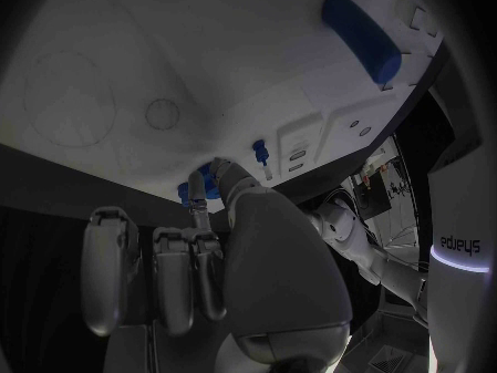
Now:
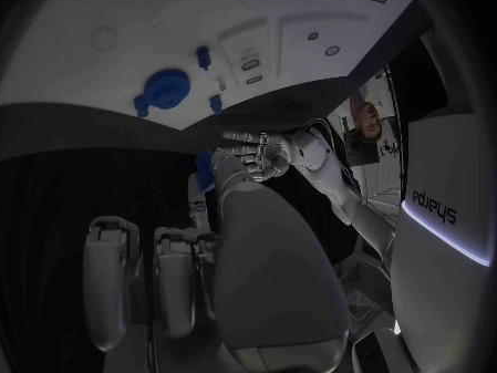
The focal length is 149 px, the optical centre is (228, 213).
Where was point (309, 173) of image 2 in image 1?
[338, 244]
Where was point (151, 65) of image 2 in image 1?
[206, 154]
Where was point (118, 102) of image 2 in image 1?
[162, 187]
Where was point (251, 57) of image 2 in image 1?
[301, 148]
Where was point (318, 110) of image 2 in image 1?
[338, 178]
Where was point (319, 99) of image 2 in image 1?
[341, 170]
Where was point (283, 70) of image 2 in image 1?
[322, 155]
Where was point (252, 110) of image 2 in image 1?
[283, 191]
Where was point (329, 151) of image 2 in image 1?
[354, 218]
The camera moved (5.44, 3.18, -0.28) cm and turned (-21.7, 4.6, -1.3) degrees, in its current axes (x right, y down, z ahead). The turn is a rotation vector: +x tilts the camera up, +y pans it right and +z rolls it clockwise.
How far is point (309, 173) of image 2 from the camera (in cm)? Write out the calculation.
In image 1: (338, 244)
Lens distortion: too large to triangulate
Estimated depth ≈ 38.6 cm
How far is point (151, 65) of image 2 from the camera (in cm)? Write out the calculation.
In image 1: (206, 154)
Lens distortion: too large to triangulate
Estimated depth ≈ 12.0 cm
